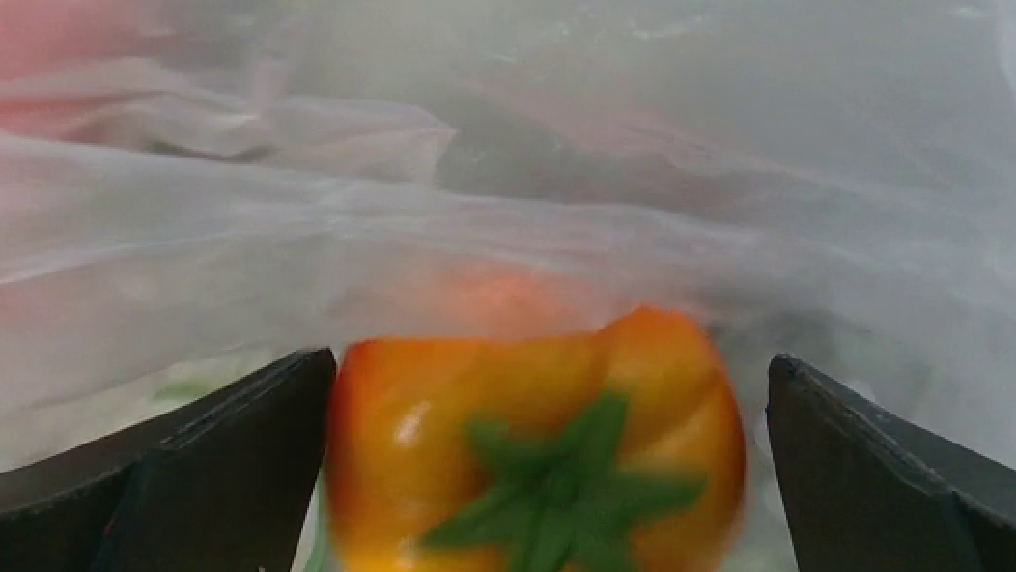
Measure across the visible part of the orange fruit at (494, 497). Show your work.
Physical span ≈ 7.3 cm
Endpoints: (331, 517), (744, 468)
Span in the image = √((744 − 331)² + (517 − 468)²) = 416 px
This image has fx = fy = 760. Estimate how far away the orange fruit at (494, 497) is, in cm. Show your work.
Distance from the camera = focal length × physical span / span in the image = 760 × 7.3 / 416 = 13.3 cm
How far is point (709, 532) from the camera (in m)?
0.134
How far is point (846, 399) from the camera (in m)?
0.117
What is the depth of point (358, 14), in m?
0.164
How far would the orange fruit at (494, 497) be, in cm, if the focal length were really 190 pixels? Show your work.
Distance from the camera = focal length × physical span / span in the image = 190 × 7.3 / 416 = 3.3 cm
